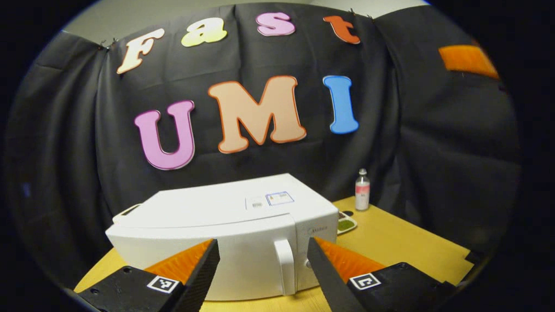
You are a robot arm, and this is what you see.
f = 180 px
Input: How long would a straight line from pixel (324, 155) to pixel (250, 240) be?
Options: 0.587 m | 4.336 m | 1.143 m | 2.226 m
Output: 0.587 m
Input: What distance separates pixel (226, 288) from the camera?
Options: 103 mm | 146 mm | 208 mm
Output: 208 mm
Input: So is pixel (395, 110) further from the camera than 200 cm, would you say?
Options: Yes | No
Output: No
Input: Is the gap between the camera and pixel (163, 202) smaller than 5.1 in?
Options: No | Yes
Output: No
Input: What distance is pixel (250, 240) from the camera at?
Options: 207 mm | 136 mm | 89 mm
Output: 207 mm
